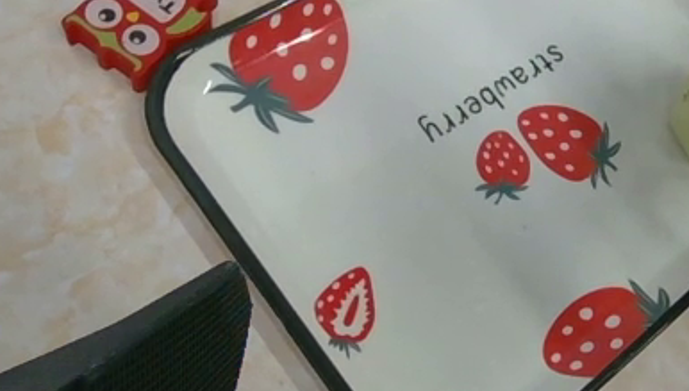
Find the depth of the spot at pixel (636, 216). I need it in cm. Round it. Number only.
43
So how far away from us is the spot at pixel (54, 354) in this picture (cm)? Round it. Number only.
10
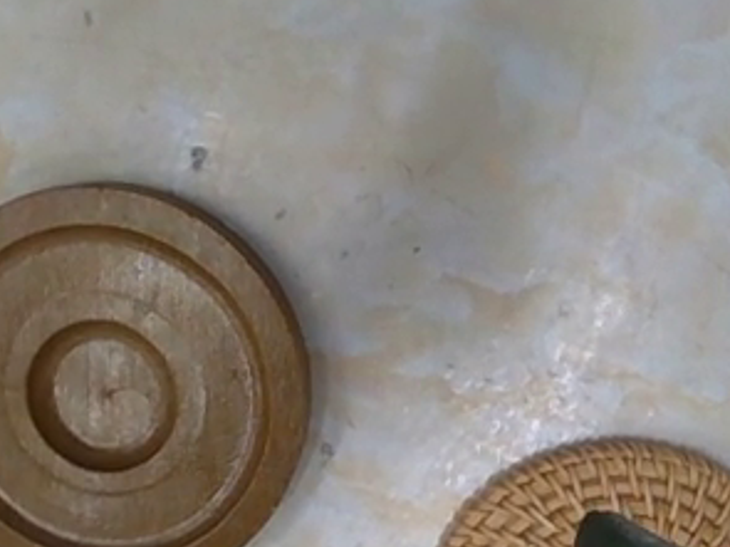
Find the depth of the spot at pixel (582, 122). I need it in cm. Round it. Number only.
27
So how far away from us is the spot at pixel (144, 449) in this picture (cm)? Round it. Number only.
28
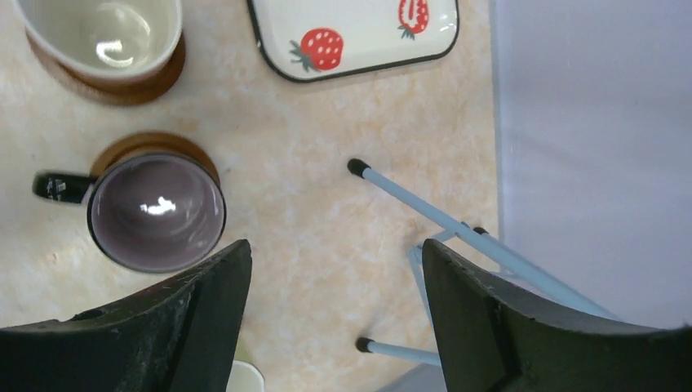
Find the depth of the spot at pixel (156, 36). I need it in cm. Round it. Number only.
30
So how far away from us is the spot at pixel (399, 313) in this picture (cm)? Round it. Number only.
52
